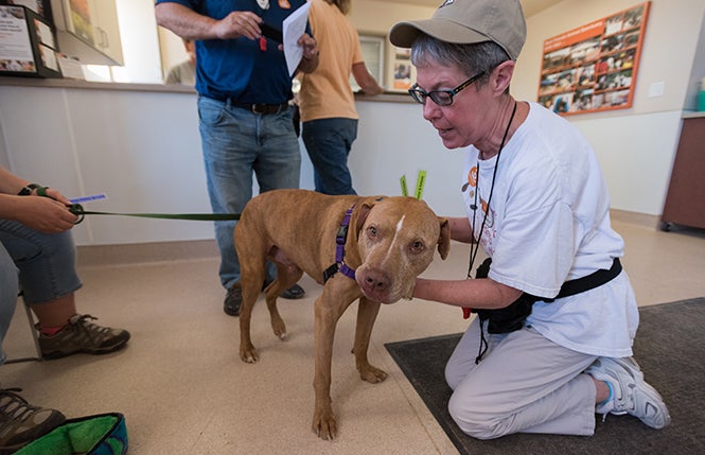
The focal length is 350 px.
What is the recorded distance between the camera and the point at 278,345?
1.73 meters

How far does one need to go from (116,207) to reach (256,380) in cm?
201

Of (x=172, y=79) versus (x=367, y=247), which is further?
(x=172, y=79)

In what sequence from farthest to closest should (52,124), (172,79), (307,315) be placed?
(172,79) > (52,124) > (307,315)

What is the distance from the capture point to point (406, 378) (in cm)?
150

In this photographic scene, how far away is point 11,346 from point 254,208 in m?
1.33

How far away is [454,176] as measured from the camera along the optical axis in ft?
11.0

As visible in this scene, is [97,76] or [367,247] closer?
[367,247]

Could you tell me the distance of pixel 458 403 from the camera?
1224 mm

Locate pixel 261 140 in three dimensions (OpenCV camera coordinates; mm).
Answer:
(-547, -521, 2096)

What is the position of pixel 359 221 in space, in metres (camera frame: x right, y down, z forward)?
(0.02, -0.02, 1.10)

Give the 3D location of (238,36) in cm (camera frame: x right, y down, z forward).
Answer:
(-56, -94, 172)

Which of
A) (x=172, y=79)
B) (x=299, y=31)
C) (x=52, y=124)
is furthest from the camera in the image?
(x=172, y=79)

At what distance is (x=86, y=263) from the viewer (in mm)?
2665

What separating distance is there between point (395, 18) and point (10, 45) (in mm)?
6252

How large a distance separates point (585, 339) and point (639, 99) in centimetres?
500

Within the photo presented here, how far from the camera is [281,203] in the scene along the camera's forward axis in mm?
1540

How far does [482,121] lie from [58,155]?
113 inches

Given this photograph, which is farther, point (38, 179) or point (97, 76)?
point (97, 76)

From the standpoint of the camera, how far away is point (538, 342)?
4.05 feet

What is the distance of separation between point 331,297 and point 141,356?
105 cm

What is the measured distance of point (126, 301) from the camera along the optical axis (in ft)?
7.00

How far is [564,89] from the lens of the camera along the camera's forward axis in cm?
595
